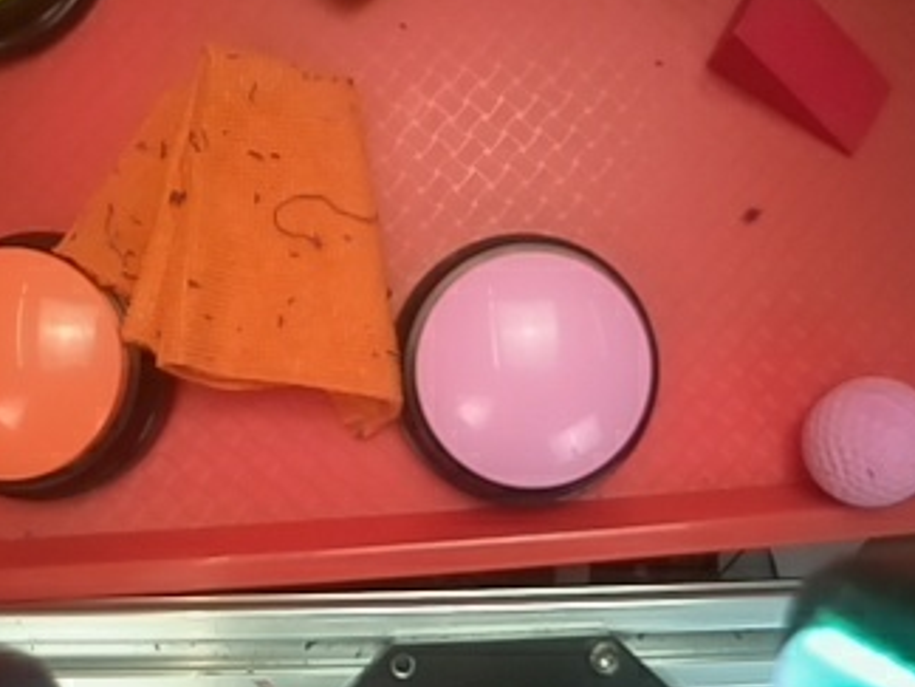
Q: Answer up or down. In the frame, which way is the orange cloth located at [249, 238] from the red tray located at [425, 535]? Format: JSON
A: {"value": "up"}
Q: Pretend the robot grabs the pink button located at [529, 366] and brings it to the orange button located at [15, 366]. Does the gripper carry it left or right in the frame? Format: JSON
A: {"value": "left"}
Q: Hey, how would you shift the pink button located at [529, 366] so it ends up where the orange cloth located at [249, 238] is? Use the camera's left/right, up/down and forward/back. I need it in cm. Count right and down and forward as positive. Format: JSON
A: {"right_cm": -8.3, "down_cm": -3.8, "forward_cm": 1.1}
